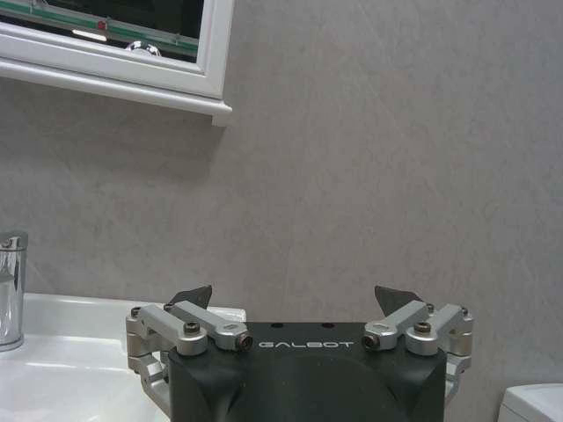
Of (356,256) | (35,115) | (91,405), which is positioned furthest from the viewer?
(356,256)

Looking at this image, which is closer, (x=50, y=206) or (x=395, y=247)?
(x=50, y=206)

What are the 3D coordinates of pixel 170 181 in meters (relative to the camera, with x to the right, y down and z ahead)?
(-0.206, -0.061, 0.662)

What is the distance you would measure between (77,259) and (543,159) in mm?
1085

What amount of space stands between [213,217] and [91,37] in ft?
1.207

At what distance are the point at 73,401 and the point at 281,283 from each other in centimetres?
40.6

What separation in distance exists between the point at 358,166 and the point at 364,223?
0.413 feet

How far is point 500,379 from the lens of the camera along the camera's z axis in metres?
0.844

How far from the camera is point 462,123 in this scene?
78.6cm

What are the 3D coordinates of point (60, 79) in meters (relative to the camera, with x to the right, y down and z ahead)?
(-0.326, -0.202, 0.510)

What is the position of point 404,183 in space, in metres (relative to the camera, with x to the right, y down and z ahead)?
(0.288, -0.067, 0.763)

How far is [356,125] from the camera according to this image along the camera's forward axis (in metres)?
0.734

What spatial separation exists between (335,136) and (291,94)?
0.419 ft

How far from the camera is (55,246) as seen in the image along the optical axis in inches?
24.70

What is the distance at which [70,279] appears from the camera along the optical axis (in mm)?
637

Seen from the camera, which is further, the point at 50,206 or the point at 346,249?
the point at 346,249

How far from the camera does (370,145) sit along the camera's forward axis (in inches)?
29.23

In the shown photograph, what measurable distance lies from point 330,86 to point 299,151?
0.506ft

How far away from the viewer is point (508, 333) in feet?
2.758

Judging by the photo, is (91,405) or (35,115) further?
(35,115)

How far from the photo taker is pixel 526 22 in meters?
0.807

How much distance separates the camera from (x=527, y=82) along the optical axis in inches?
32.21

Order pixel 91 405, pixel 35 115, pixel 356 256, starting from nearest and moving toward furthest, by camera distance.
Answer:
1. pixel 91 405
2. pixel 35 115
3. pixel 356 256
